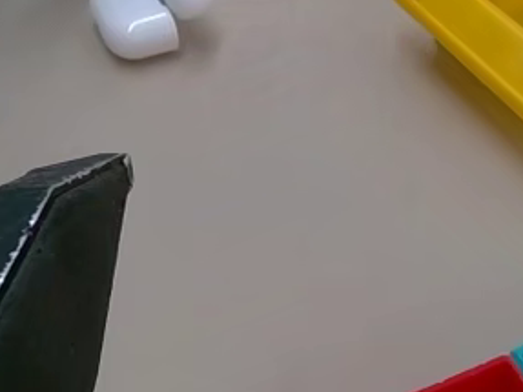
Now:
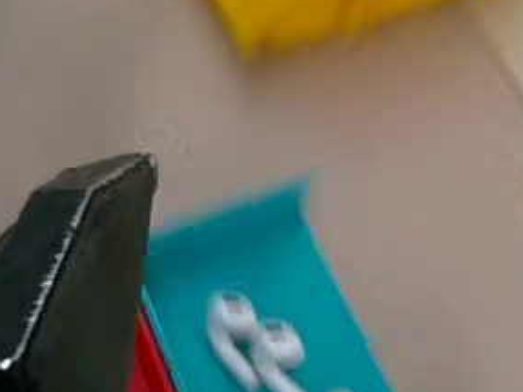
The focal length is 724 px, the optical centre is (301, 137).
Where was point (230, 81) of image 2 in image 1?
out of view
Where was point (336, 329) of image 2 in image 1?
out of view
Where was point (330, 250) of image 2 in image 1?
out of view
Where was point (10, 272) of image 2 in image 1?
on the gripper
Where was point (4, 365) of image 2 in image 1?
on the gripper
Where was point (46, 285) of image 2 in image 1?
on the gripper
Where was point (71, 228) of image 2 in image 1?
on the gripper
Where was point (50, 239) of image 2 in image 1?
on the gripper
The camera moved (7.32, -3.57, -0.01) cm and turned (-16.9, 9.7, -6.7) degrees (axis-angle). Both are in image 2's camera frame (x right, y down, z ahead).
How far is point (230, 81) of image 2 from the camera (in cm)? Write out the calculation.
In image 1: out of view, so can't triangulate
Depth by eye ≈ 29.8 cm
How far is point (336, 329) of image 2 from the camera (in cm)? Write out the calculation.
In image 1: out of view, so can't triangulate
Depth by eye ≈ 25.4 cm
